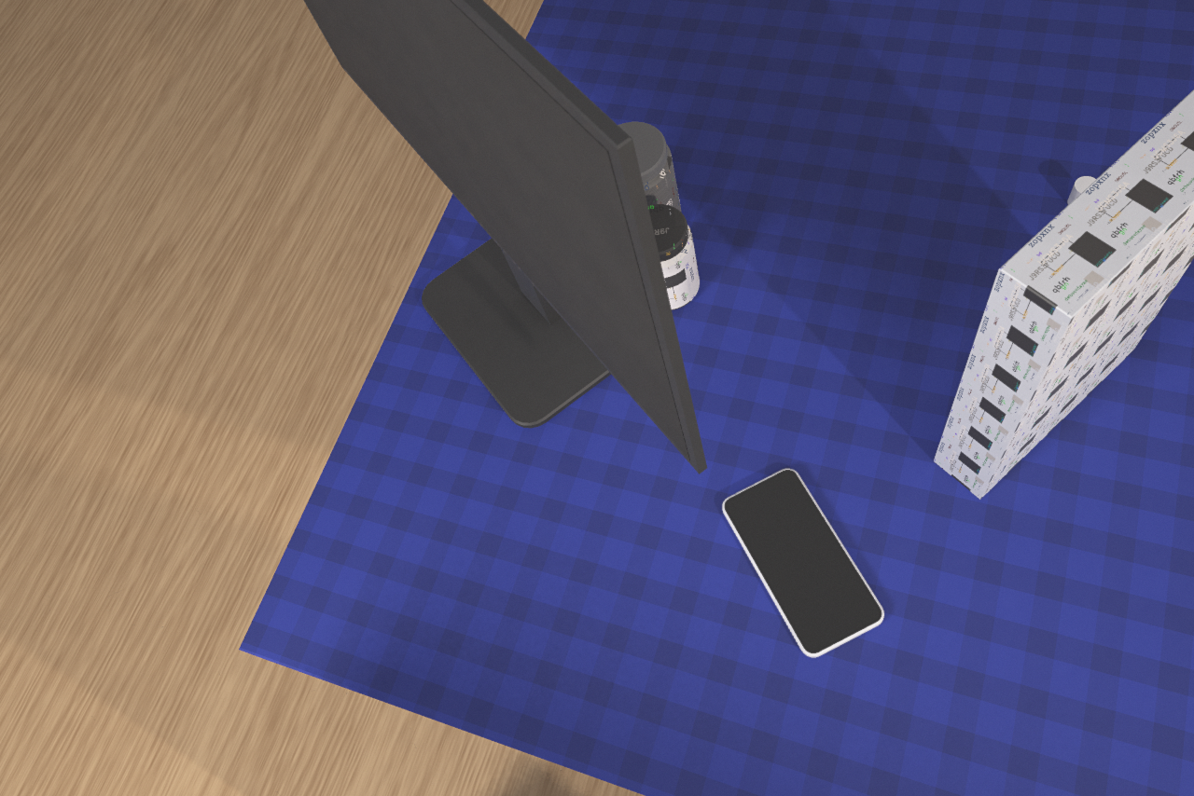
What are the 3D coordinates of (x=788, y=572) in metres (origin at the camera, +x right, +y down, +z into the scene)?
(0.164, 0.150, 0.806)

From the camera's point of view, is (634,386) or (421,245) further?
(421,245)

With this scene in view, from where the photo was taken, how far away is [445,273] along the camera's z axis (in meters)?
1.014

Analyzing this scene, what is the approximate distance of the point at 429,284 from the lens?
39.81 inches

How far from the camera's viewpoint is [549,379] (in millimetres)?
932

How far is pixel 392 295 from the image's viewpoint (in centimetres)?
194.1

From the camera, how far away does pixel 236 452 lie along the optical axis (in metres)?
1.844

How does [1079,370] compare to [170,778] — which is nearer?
[1079,370]

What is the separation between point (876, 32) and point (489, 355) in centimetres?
57.2

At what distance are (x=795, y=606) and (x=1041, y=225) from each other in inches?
17.76

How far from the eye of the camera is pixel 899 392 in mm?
867

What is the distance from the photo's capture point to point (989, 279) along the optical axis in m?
0.901

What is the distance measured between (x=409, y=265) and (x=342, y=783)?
100.5cm

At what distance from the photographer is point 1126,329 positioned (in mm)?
723

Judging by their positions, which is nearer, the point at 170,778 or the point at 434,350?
the point at 434,350

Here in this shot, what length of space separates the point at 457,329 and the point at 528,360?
0.293 ft

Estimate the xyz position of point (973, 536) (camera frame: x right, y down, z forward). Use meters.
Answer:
(0.319, 0.117, 0.798)
